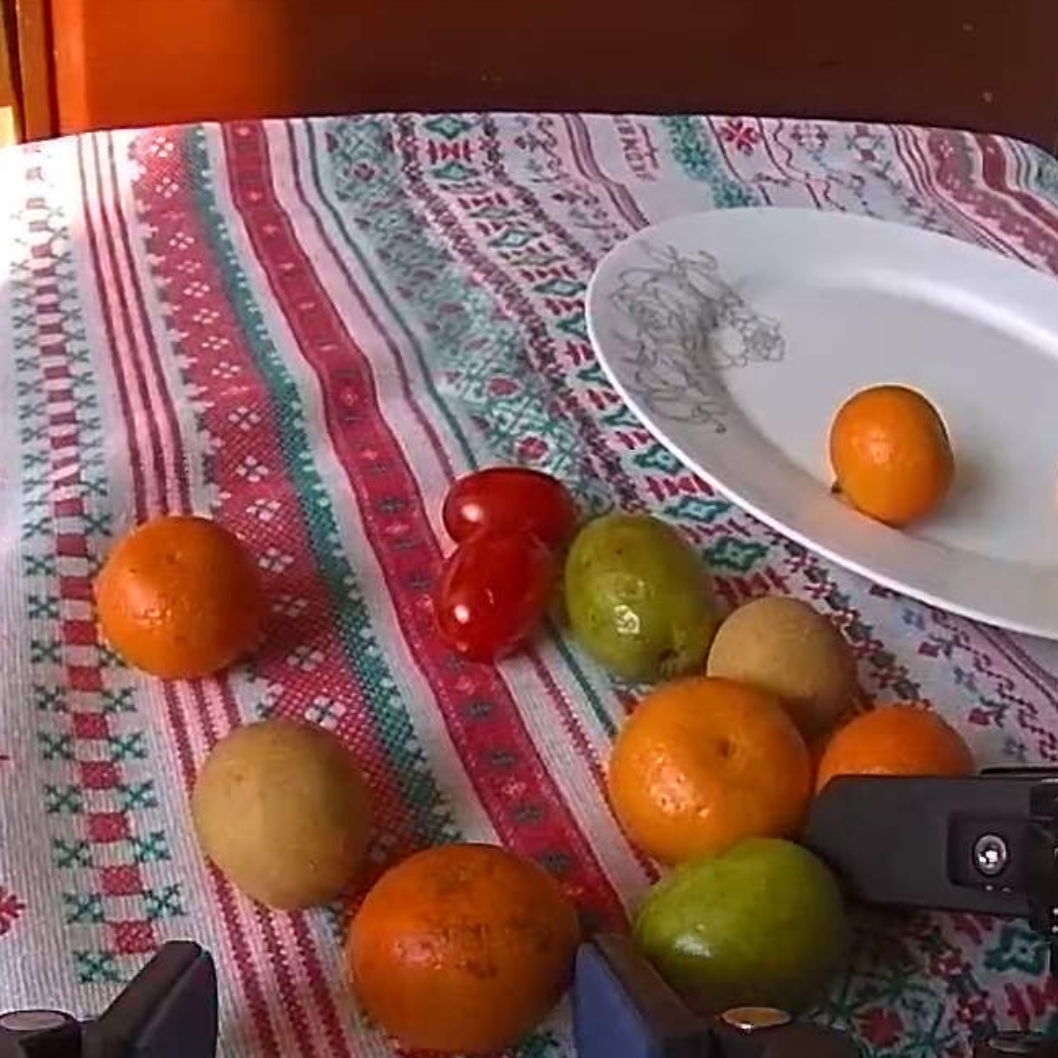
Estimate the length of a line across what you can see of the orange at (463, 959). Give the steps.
True size: about 2.9 cm
Endpoints: (463, 844), (463, 1057)
Size in pixels = 1057 - 844 = 213 px
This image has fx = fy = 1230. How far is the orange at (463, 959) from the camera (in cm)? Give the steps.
Distance = focal length * true size / size in pixels = 1230 * 2.9 / 213 = 16.7 cm
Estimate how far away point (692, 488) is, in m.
0.275
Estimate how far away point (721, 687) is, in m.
0.193
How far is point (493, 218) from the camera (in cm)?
35.6
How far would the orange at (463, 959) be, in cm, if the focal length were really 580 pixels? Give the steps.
Distance = focal length * true size / size in pixels = 580 * 2.9 / 213 = 7.9 cm
